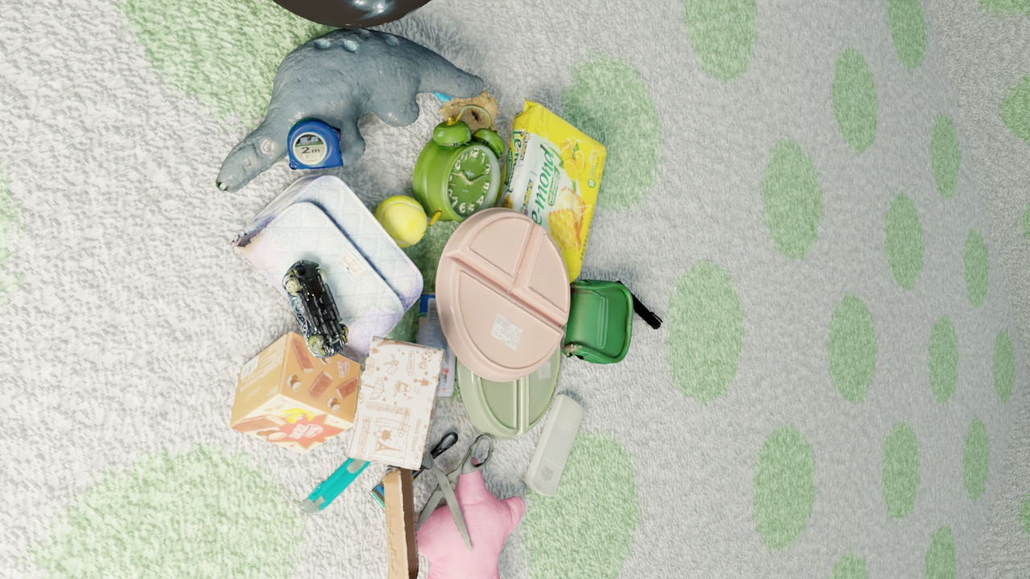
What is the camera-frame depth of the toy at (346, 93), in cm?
84.5
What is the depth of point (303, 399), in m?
0.748
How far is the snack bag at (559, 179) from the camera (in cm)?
107.3
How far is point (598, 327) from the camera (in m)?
1.103
